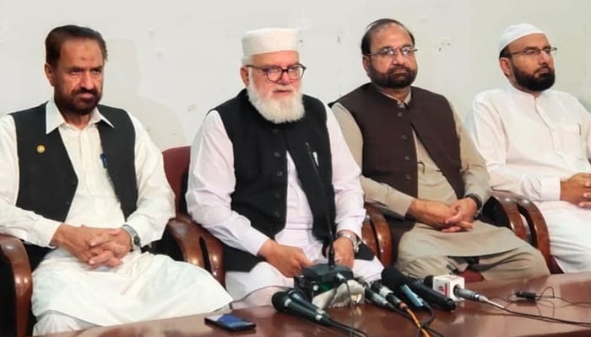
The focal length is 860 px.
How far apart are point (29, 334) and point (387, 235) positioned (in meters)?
1.42

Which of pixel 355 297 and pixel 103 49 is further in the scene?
pixel 103 49

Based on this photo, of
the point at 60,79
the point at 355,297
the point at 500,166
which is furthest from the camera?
the point at 500,166

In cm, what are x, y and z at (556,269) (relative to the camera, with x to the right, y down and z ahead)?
(114, 44, 376)

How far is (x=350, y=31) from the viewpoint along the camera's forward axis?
4.29 m

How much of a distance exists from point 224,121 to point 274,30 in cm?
40

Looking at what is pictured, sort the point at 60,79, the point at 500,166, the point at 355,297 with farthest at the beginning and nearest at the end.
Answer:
the point at 500,166 > the point at 60,79 > the point at 355,297

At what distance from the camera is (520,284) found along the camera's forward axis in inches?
109

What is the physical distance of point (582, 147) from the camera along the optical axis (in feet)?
14.2

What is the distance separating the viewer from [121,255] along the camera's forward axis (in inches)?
121

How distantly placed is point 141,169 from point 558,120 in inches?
84.3

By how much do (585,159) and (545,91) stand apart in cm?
41

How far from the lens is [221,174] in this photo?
10.9ft

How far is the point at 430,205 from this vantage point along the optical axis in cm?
360

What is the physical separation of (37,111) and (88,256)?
0.63 meters

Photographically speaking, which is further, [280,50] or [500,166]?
[500,166]

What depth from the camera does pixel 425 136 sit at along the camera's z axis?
151 inches

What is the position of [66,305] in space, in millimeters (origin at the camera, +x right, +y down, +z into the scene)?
(-722, 432, 2721)

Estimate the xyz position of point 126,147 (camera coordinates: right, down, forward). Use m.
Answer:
(-0.65, -0.08, 3.32)

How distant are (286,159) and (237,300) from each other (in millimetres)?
600

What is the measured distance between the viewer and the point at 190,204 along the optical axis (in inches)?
131

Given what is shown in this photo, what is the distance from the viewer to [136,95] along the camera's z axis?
388 centimetres
